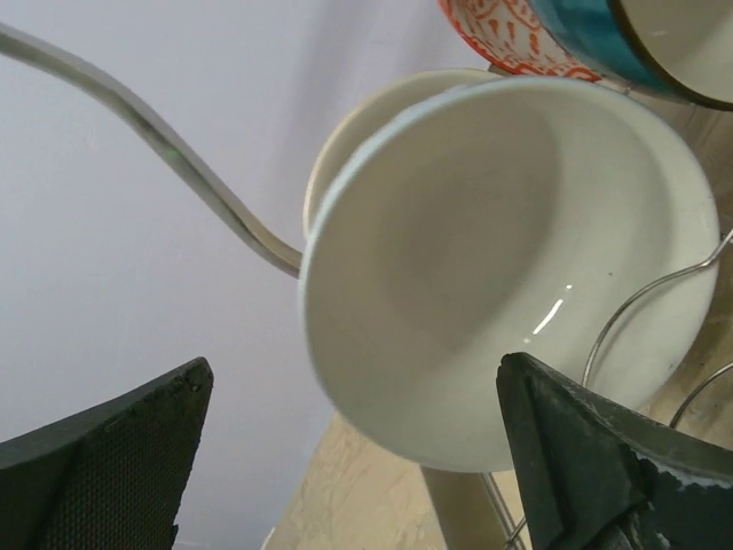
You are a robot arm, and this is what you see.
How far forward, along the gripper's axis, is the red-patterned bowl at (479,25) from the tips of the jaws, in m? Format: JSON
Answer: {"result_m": 0.122}
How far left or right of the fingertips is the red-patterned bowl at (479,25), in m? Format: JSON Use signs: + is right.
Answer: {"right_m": 0.043}
